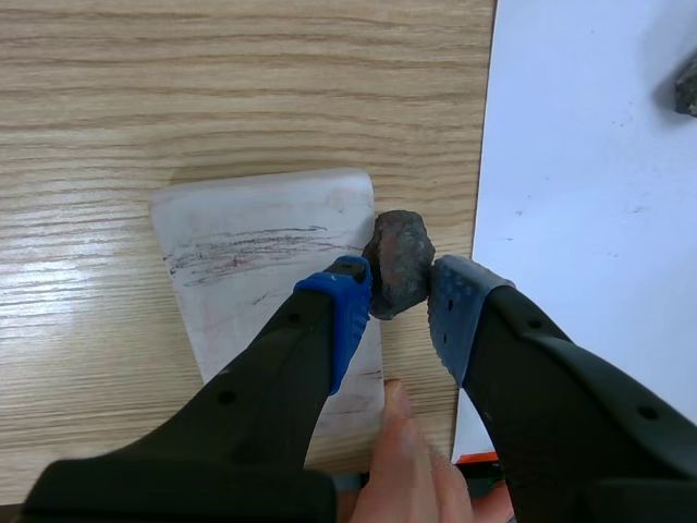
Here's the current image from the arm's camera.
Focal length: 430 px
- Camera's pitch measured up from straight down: 28 deg
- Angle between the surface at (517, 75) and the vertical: 90 deg
